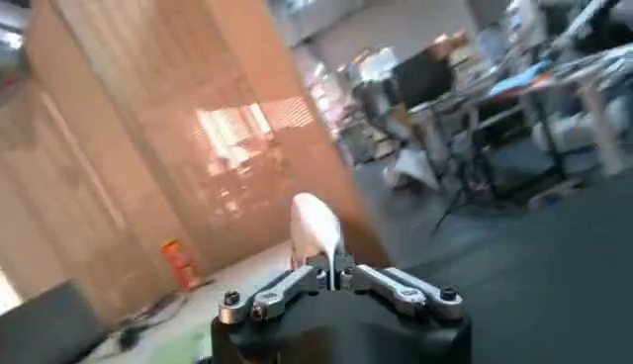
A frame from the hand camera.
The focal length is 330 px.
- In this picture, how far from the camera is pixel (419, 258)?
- 2.337 meters.
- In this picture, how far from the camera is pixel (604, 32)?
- 2.163 meters.
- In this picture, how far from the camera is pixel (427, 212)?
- 2.995 meters.
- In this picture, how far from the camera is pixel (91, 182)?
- 1.401 meters.
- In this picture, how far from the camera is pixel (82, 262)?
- 1.436 meters.
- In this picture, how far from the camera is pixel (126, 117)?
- 1.328 meters.
